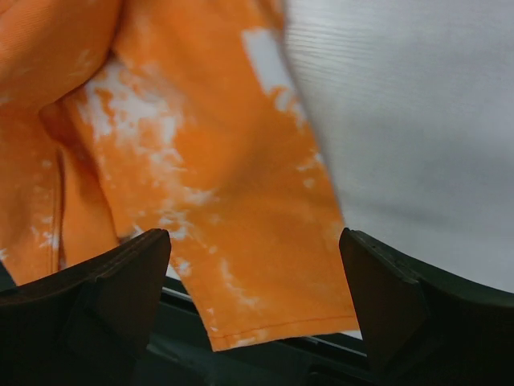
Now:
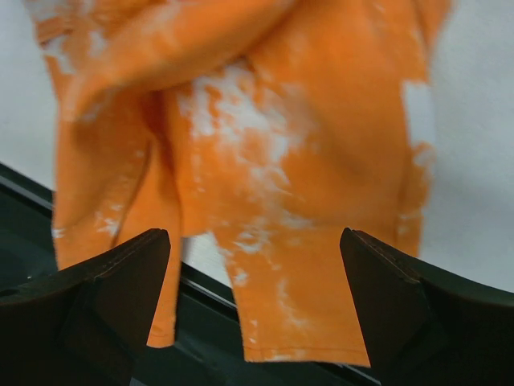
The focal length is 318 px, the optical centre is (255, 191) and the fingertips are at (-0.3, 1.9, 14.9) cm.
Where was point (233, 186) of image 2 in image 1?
[138, 175]
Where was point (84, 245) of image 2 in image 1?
[32, 262]
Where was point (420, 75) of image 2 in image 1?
[255, 23]
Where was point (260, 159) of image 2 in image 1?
[156, 145]
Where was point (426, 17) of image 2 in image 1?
out of view
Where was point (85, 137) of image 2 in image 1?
out of view
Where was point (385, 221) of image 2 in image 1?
[287, 177]
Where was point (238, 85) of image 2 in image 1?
[120, 81]
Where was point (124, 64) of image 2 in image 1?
out of view
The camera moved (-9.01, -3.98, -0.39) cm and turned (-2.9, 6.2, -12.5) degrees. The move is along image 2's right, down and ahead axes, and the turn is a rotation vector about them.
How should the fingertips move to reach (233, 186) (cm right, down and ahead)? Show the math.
In image 1: (138, 175)
Lens distortion: small
With the camera's turn undone = (138, 175) rotated by (2.9, -6.2, 12.5) degrees = (105, 128)
Shift in x = 105 − 233 = -128 px
Pixels from centre = 105 − 255 = -150 px
Depth = (focal length × move right − pixels from centre × move ahead) / shift = (318 × (-9.01) − (-150) × (-0.39)) / (-128) = (-2865.18 − 58.5) / (-128) = -2923.68 / (-128) = 22.8 cm
Right of the camera = (x − centre x) × depth / focal length = (233 − 255) × 22.8 / 318 = -1.6 cm
Down from the camera = (y − centre y) × depth / focal length = (186 − 191) × 22.8 / 318 = -0.4 cm
From the fingertips = (right, down, depth) − fingertips = (-1.6, -0.4, 22.8) − (-0.3, 1.9, 14.9) = (-1.3, -2.3, 7.9) cm
Between the fingers? no
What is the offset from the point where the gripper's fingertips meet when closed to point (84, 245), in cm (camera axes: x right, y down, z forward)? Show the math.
In image 1: (32, 262)
Lens distortion: small
With the camera's turn undone = (32, 262) rotated by (2.9, -6.2, 12.5) degrees = (-31, 193)
Shift in x = -31 − 84 = -115 px
Pixels from centre = -31 − 255 = -286 px
Depth = (focal length × move right − pixels from centre × move ahead) / shift = (318 × (-9.01) − (-286) × (-0.39)) / (-115) = (-2865.18 − 111.54) / (-115) = -2976.72 / (-115) = 25.9 cm
Right of the camera ≈ -14.1 cm
Down from the camera ≈ 4.4 cm
From the fingertips = (right, down, depth) − fingertips = (-14.1, 4.4, 25.9) − (-0.3, 1.9, 14.9) = (-13.8, 2.5, 11.0) cm
Between the fingers? no
